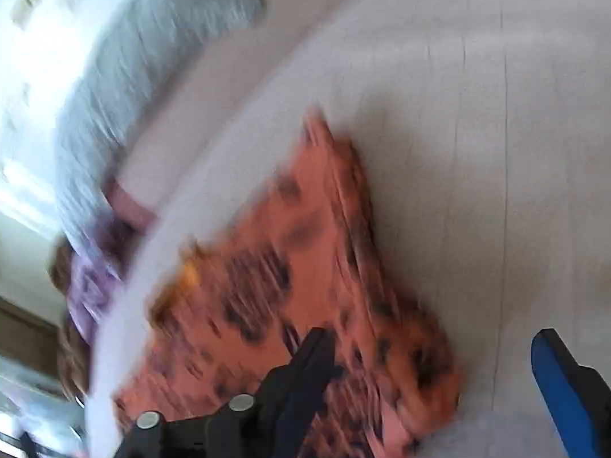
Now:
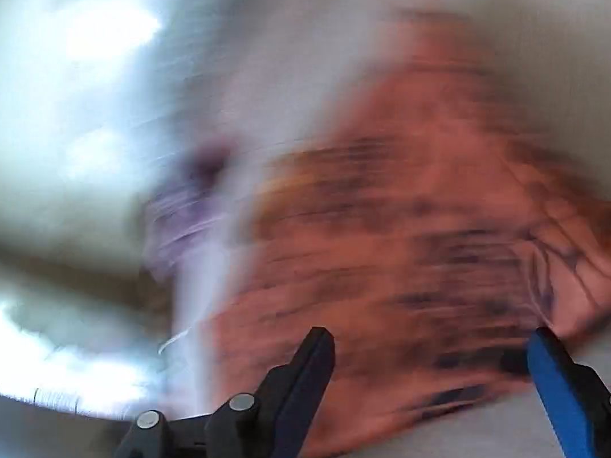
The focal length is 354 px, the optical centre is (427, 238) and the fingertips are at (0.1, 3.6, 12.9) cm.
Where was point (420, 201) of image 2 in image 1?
[292, 317]
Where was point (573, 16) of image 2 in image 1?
[434, 136]
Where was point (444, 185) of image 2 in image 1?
[308, 304]
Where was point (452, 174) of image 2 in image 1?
[314, 294]
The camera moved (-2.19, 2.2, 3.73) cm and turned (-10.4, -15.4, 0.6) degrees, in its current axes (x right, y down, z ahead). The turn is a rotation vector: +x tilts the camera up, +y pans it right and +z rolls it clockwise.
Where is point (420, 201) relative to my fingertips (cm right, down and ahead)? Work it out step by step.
Match in image 1: (292, 317)
Lens distortion: too large to triangulate
Estimated depth ≈ 20.2 cm
Right of the camera = (x - centre x) · depth / focal length = (420 - 427) · 20.2 / 354 = -0.4 cm
Down from the camera = (y - centre y) · depth / focal length = (201 - 238) · 20.2 / 354 = -2.1 cm
From the fingertips = (right, down, depth) - fingertips = (-0.4, -2.1, 20.2) - (0.1, 3.6, 12.9) = (-0.5, -5.7, 7.3) cm
If I closed now, would that point be between the fingertips? no
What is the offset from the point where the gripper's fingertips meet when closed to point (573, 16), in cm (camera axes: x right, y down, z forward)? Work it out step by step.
Match in image 1: (434, 136)
Lens distortion: too large to triangulate
Estimated depth ≈ 16.0 cm
Right of the camera ≈ 8.3 cm
Down from the camera ≈ -12.6 cm
From the fingertips = (right, down, depth) - fingertips = (8.3, -12.6, 16.0) - (0.1, 3.6, 12.9) = (8.2, -16.2, 3.1) cm
If I closed now, would that point be between the fingertips? no
